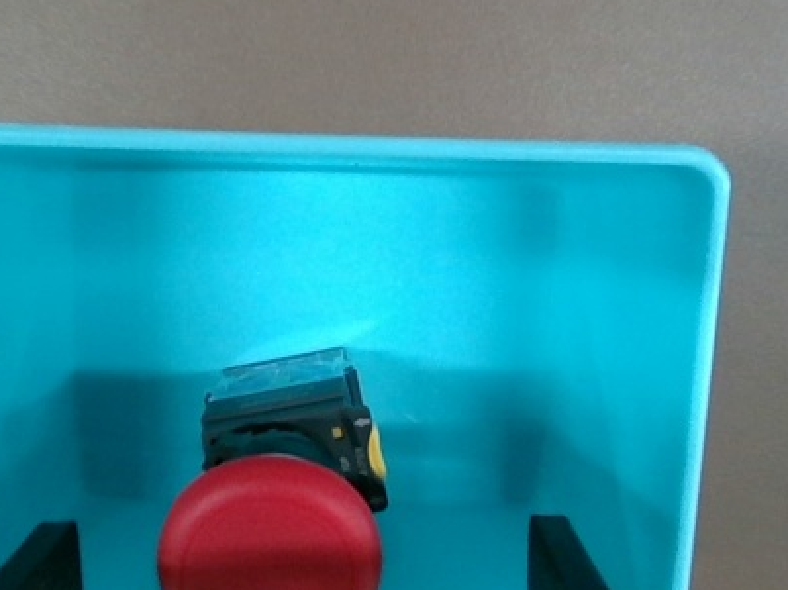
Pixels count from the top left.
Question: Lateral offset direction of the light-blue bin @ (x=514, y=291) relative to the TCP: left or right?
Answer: Right.

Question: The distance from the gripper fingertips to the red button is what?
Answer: About 4.0cm.

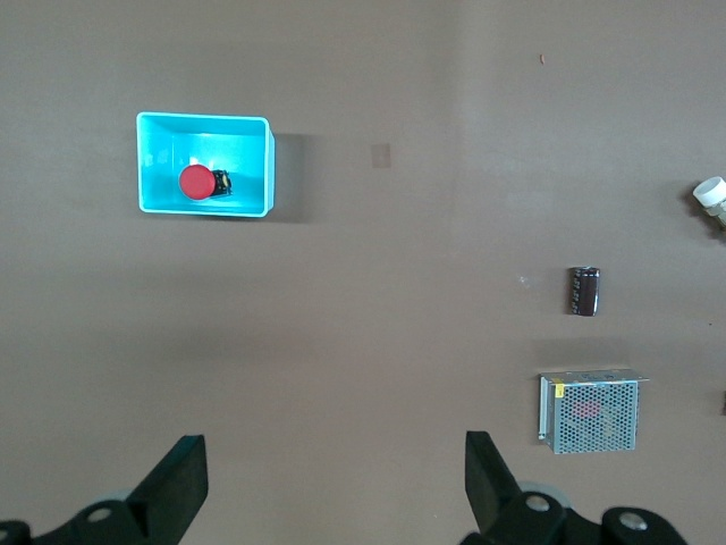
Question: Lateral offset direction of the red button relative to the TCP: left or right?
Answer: Left.

